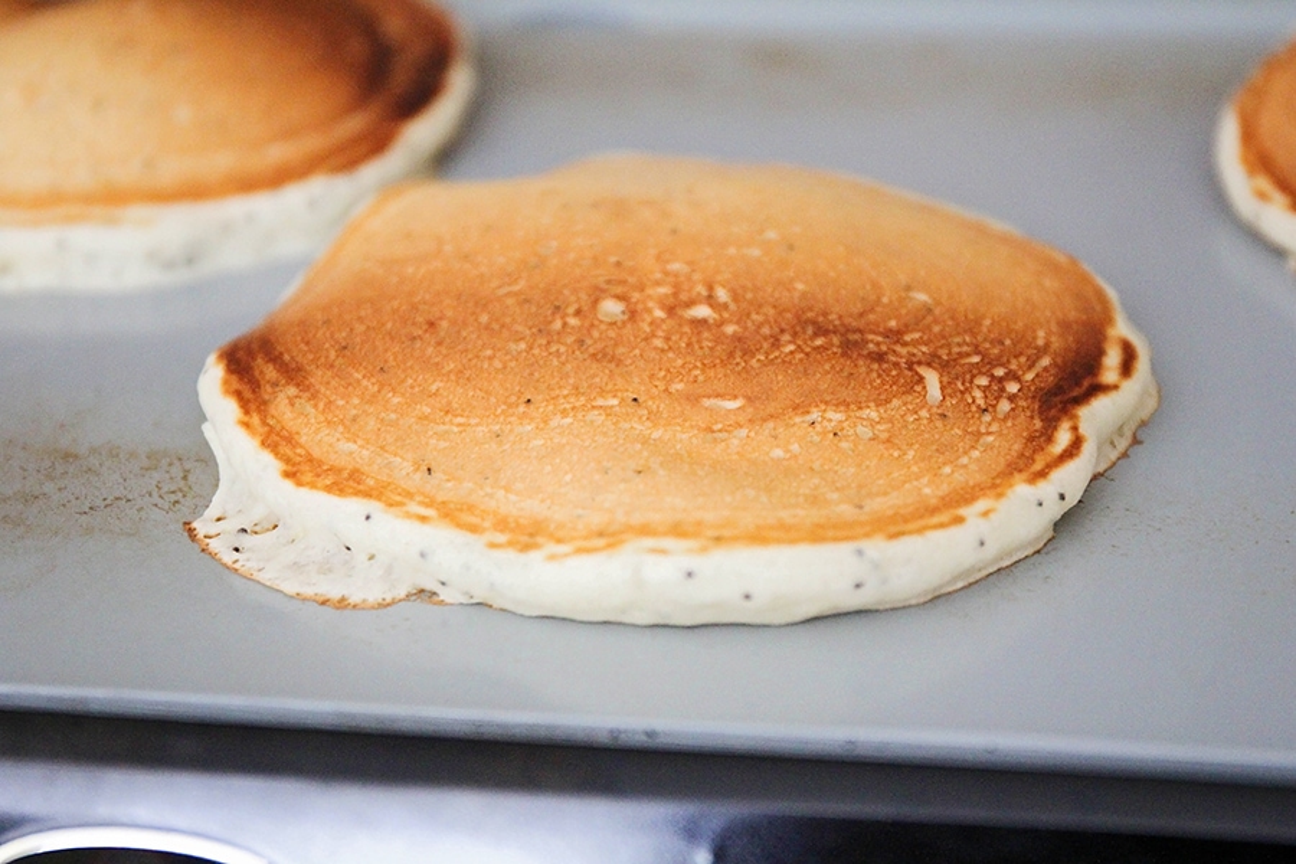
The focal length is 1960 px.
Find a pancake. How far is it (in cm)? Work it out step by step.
Position in the image: (664, 401)
Edge pixels: (210, 422), (1146, 372)
Size in the image = sqrt((1146 - 210)^2 + (422 - 372)^2) = 937 px
Physical size ≈ 12.0 cm
Distance from the camera = focal length * physical size / size in the image = 1960 * 12.0 / 937 = 25.1 cm
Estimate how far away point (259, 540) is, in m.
0.245
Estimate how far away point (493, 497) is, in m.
0.238
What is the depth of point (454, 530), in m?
0.235
